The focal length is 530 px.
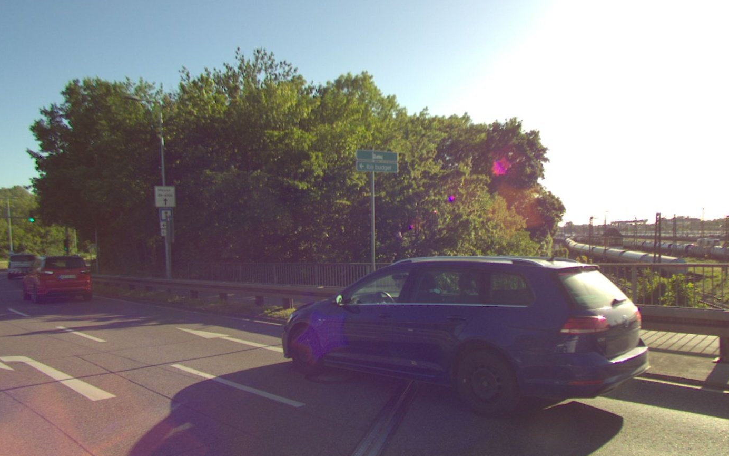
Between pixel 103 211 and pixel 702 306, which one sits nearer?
pixel 702 306

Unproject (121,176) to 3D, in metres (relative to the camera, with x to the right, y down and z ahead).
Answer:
(-12.56, -2.57, 27.28)

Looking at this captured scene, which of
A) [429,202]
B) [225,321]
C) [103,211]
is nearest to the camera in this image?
[225,321]

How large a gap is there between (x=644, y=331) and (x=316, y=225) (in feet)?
68.9

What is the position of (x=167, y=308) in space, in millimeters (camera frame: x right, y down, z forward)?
(-6161, 2442, 16321)

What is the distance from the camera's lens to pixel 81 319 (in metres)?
13.7

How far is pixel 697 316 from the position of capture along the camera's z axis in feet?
12.6

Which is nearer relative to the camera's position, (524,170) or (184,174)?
(184,174)

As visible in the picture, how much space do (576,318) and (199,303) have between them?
44.8 ft

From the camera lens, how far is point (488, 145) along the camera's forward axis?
184 feet

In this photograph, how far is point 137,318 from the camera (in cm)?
1377

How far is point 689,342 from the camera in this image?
3.78 metres

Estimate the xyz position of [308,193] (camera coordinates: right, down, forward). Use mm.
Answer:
(-2203, -1318, 20667)

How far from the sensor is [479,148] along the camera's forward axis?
55575 mm

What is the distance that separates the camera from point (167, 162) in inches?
1029

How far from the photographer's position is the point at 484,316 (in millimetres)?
4863

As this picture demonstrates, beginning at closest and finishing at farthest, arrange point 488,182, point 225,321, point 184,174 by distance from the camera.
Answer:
point 225,321 < point 488,182 < point 184,174

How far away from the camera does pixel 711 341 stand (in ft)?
12.2

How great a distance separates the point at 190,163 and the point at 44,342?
556 inches

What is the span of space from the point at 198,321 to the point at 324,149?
12.3 meters

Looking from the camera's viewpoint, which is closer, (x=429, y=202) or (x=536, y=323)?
(x=536, y=323)

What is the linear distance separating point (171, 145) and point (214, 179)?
4784 millimetres

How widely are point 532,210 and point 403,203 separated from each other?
33.2 m
